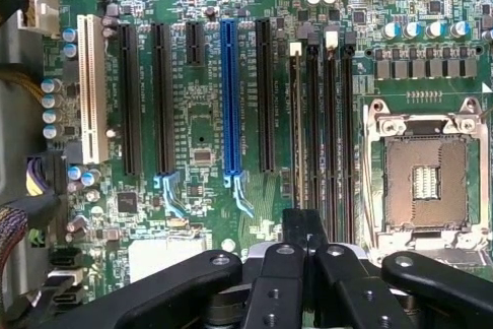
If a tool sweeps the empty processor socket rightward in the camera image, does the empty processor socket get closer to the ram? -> no
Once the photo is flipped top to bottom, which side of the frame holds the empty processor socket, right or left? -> right
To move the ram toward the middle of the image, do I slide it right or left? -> left
